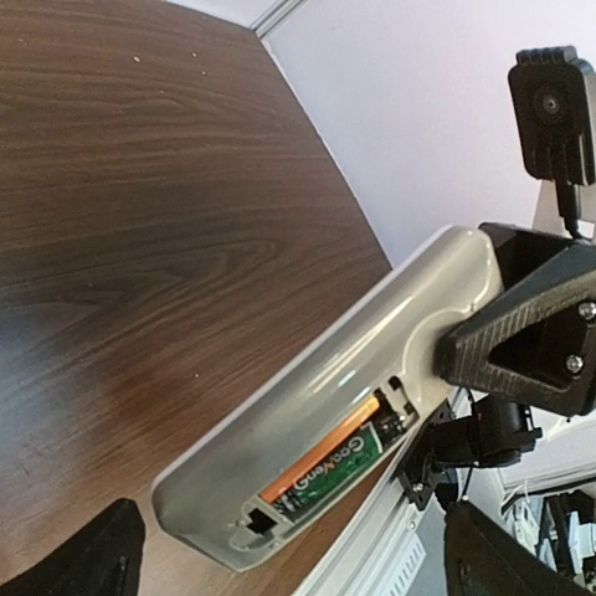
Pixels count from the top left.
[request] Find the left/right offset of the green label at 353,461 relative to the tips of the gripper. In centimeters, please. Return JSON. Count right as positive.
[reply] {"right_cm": 1.7}
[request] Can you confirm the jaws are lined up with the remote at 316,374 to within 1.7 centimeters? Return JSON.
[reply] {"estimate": false}
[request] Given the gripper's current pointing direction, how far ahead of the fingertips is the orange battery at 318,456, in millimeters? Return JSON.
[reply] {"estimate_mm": 20}
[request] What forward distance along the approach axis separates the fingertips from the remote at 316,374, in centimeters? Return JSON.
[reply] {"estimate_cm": 2.7}
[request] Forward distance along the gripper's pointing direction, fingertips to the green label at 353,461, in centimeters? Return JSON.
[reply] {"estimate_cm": 2.3}
